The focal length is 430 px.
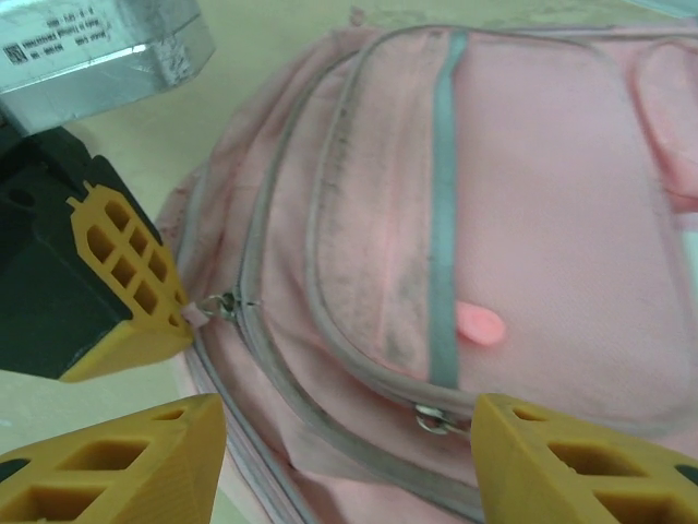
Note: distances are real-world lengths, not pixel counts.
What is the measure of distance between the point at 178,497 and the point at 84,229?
0.284 ft

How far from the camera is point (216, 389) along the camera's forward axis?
0.173 meters

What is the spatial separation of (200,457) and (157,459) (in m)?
0.017

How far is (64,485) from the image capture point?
2.32 inches

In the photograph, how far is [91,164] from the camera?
14.2 cm

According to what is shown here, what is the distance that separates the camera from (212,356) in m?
0.177

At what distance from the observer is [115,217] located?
149 mm

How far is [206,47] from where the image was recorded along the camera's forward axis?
0.104m

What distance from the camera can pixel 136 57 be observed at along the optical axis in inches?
3.23

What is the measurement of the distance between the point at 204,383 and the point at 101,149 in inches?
9.99

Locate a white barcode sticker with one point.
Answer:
(82, 43)

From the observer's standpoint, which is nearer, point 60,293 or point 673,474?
point 673,474

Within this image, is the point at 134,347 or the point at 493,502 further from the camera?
the point at 134,347

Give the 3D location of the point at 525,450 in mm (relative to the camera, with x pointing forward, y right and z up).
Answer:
(68, 28, -31)

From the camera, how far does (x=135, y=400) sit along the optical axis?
9.58 inches

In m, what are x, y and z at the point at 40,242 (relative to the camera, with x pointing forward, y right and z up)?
(0.107, -0.079, 0.004)

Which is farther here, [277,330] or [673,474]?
[277,330]

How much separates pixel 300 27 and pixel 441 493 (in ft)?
1.299
